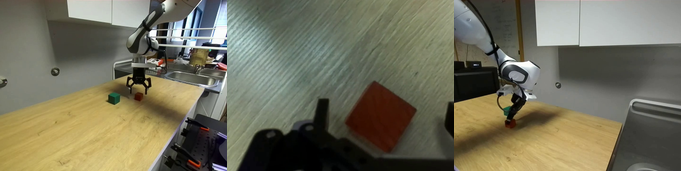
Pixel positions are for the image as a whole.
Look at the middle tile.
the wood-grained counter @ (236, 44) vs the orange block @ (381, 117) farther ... the wood-grained counter
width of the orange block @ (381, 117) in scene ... 4.4 cm
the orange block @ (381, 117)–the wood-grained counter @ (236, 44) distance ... 14.7 cm
